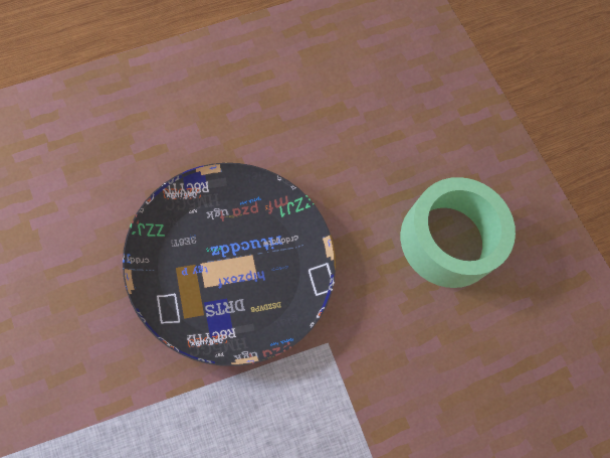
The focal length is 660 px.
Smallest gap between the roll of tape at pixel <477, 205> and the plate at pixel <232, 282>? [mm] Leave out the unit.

80

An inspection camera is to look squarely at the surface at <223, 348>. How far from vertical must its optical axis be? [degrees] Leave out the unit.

34

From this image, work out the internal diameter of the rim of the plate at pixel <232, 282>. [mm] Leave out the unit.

207

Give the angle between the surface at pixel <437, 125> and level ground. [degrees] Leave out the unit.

0

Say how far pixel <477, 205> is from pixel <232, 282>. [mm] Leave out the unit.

269

